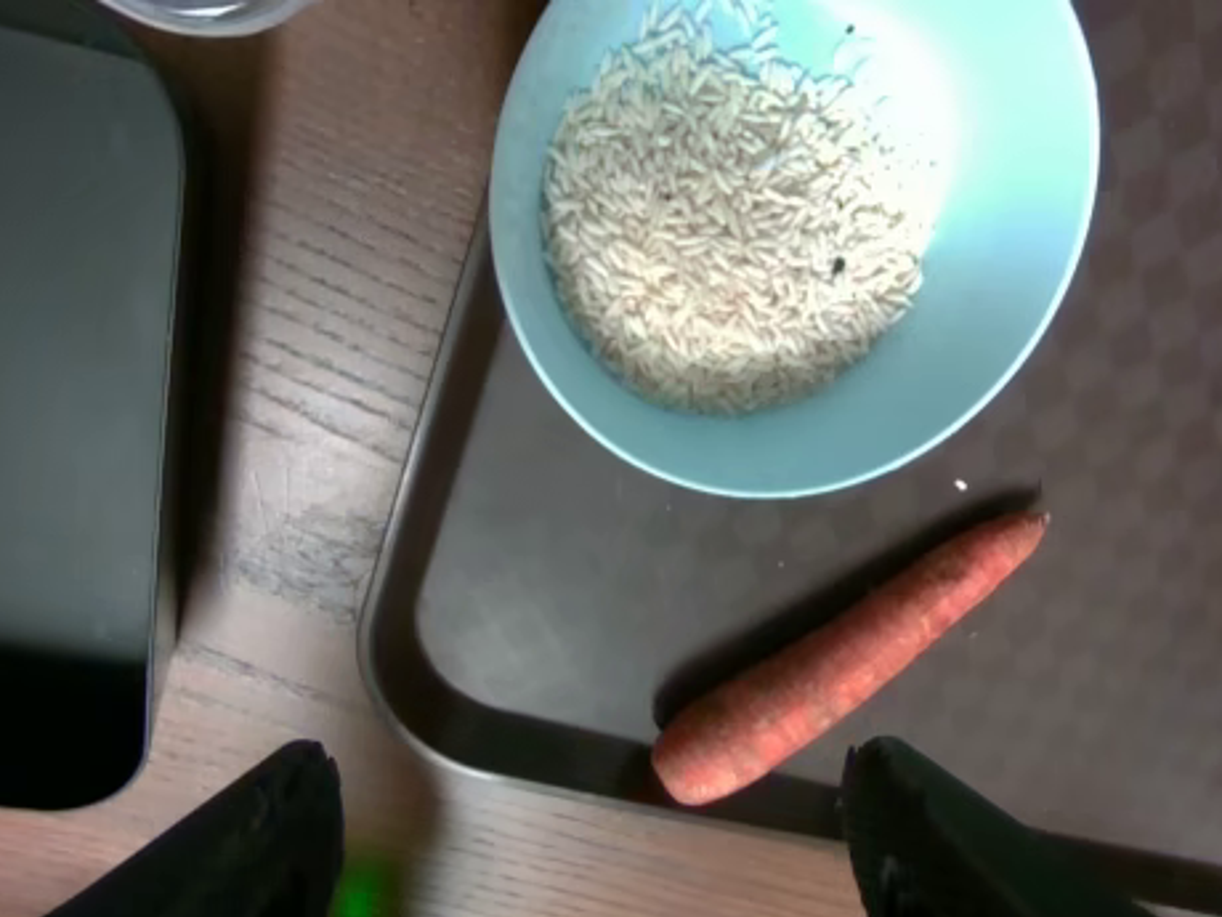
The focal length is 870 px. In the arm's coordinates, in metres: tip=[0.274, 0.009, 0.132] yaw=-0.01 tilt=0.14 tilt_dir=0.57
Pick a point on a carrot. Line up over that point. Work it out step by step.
Carrot: pixel (747, 726)
Going straight down, the gripper lands at: (521, 407)
Error right in the picture: about 0.062 m
Error up in the picture: about -0.087 m
Picture right, in the arm's axes = (cos(yaw), sin(yaw)) = (cos(-0.01), sin(-0.01)) = (1.000, -0.010)
Picture up, in the arm's axes = (-sin(yaw), cos(yaw)) = (0.010, 1.000)
Move = error right * picture right + error up * picture up = 0.062 * (1.000, -0.010) + (-0.087) * (0.010, 1.000) = (0.061, -0.088) m
Goal = tip + move = (0.274, 0.009) + (0.061, -0.088) = (0.335, -0.079) m
Length of the move = sqrt(0.061^2 + (-0.088)^2) = 0.107 m
Lined up before the move (within 0.02 m)? 0.107 >= 0.02, so no
